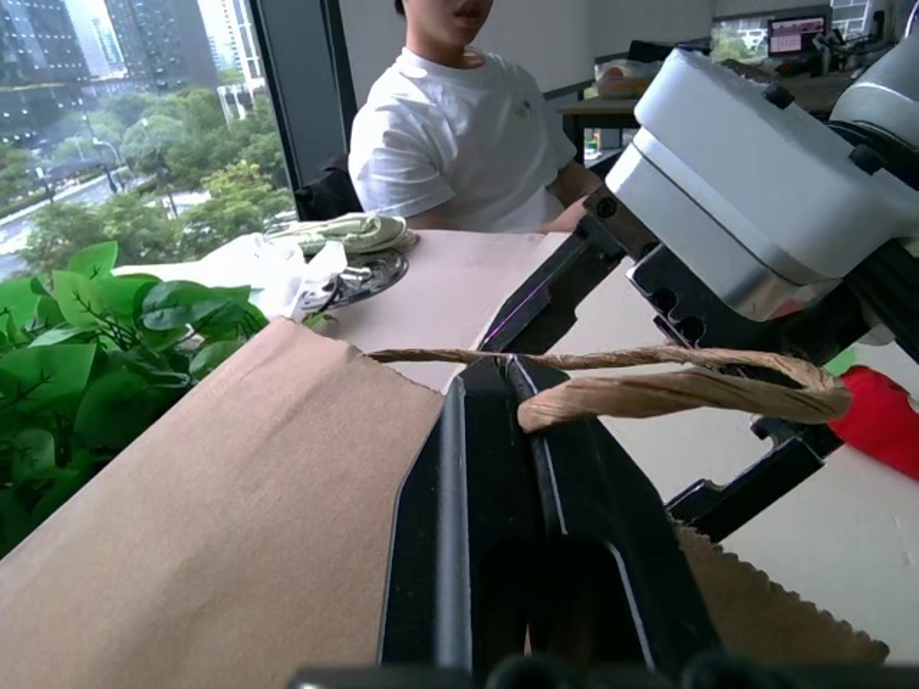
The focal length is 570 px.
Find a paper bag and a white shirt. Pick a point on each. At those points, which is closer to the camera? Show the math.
Paper bag: pixel (218, 560), depth: about 11.8 cm
White shirt: pixel (470, 142), depth: about 91.0 cm
Compare the depths: 11.8 < 91.0
Answer: paper bag
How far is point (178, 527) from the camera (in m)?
0.127
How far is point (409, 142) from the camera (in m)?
0.866
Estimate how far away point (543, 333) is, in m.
0.166
